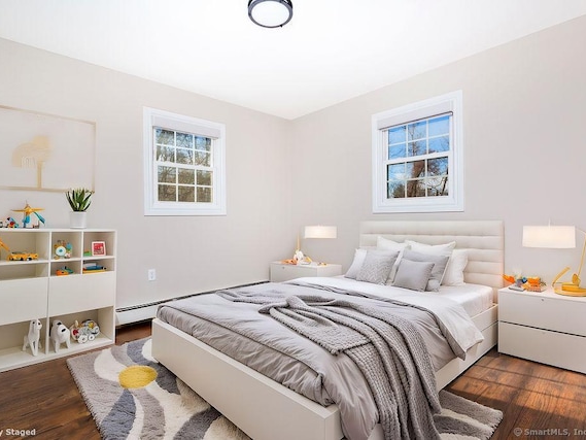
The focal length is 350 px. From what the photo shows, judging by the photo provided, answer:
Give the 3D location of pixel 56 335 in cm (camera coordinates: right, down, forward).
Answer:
(-193, 94, 282)

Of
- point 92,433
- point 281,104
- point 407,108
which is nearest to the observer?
point 92,433

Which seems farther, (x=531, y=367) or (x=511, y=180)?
(x=511, y=180)

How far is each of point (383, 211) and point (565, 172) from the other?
5.61ft

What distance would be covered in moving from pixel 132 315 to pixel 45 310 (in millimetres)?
830

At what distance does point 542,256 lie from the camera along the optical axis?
2933mm

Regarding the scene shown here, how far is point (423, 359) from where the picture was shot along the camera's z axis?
1842 millimetres

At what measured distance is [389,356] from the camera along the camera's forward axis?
5.54 feet

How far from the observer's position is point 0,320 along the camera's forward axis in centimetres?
261

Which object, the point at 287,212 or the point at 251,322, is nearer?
the point at 251,322

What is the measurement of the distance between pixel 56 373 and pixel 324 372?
218cm

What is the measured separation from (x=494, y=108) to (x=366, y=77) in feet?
4.35

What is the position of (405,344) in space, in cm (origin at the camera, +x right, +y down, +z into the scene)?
(59, 65, 181)

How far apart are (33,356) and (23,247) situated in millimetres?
910

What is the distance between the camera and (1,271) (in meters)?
2.86

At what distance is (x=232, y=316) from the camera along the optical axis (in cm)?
207

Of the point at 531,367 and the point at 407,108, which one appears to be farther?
the point at 407,108

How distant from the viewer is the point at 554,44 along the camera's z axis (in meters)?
2.87

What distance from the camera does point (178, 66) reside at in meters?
3.47

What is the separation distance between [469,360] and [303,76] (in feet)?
10.1

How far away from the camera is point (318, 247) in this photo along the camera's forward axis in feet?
15.9

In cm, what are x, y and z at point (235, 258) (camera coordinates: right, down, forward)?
(-75, 50, 450)

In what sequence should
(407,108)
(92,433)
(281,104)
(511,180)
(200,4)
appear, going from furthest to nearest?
(281,104), (407,108), (511,180), (200,4), (92,433)
